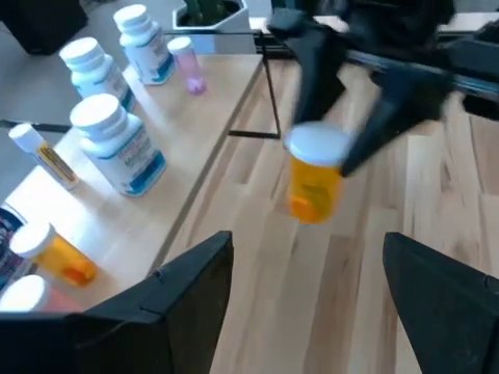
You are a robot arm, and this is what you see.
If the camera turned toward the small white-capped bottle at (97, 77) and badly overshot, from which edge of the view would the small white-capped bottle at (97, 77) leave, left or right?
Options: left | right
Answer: right
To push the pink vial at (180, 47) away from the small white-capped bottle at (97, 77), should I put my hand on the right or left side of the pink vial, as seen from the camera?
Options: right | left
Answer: left
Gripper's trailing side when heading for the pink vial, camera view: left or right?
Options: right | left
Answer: right
